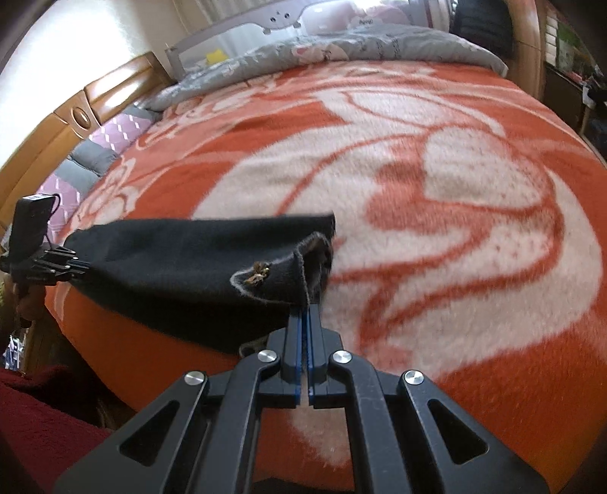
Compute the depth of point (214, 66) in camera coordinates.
1.104 metres.
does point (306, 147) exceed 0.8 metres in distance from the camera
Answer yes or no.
No.
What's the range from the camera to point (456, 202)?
0.189 metres.
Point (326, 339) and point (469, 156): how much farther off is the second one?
0.129 metres.
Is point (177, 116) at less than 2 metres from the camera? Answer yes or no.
Yes.
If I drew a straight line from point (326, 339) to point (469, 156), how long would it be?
0.285 metres.
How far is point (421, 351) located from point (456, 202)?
0.147 metres.
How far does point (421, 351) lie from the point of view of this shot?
0.128 metres.
